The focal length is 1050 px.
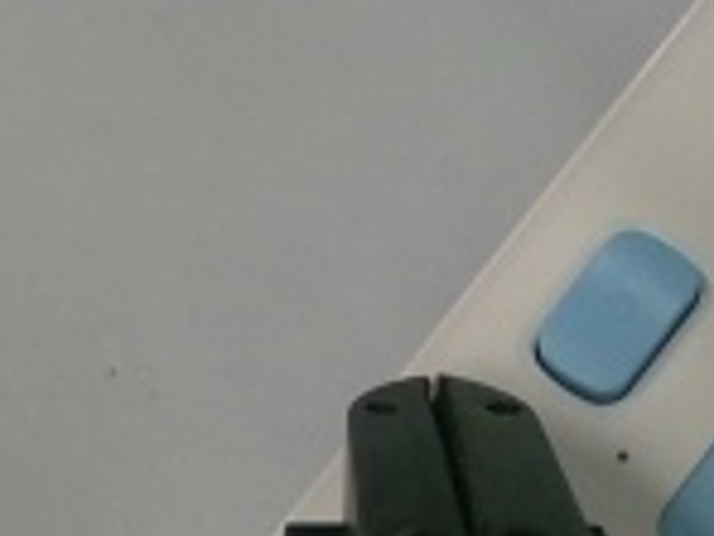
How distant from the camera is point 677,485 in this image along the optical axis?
0.344 ft

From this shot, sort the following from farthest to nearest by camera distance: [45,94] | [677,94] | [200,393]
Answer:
[45,94] > [200,393] > [677,94]

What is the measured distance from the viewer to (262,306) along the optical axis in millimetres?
154

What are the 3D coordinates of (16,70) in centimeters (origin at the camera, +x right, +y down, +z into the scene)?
(-5.8, -3.3, 18.0)

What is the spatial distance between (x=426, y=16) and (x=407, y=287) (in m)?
0.04

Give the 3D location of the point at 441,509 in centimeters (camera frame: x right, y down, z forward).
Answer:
(0.6, 1.8, 7.8)

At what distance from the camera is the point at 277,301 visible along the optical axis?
154 mm

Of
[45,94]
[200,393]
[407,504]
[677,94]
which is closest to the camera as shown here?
[407,504]

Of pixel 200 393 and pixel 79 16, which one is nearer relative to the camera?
pixel 200 393

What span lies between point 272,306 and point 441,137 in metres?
0.04

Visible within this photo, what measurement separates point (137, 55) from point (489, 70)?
5.8cm

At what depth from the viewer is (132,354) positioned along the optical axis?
15.6cm

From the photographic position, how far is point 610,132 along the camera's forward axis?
12.0 cm

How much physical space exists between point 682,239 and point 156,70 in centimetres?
9.4

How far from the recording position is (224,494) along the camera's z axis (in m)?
0.14

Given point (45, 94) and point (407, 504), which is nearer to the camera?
point (407, 504)

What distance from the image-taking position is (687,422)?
10.7cm

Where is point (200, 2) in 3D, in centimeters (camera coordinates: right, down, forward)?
(-2.6, -4.3, 17.6)

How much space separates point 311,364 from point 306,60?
0.05m

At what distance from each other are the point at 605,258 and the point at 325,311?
0.05 m

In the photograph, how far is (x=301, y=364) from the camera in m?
0.15

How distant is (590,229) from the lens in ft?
0.38

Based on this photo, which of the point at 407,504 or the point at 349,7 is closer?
the point at 407,504
